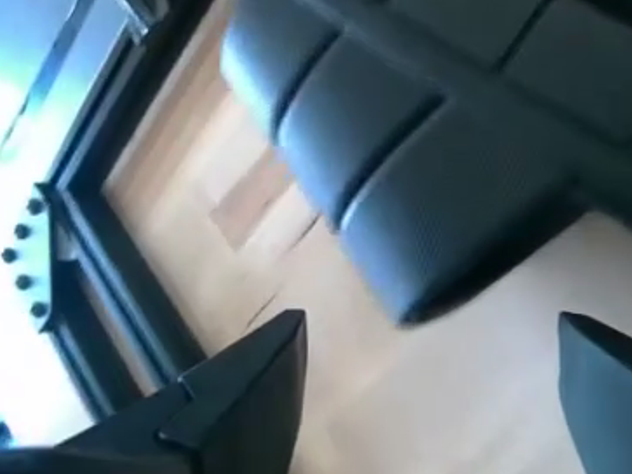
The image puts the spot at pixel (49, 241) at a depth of 0.33 metres.
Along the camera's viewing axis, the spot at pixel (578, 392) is 0.09 metres out.
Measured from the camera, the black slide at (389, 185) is 0.11 metres away.
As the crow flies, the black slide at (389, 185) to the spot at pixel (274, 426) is 0.05 metres.
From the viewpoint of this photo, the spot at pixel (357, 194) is 0.12 metres away.
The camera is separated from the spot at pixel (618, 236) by 0.18 metres.
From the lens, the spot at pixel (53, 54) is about 1.89 metres away.
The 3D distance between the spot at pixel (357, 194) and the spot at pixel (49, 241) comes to 0.26 metres.
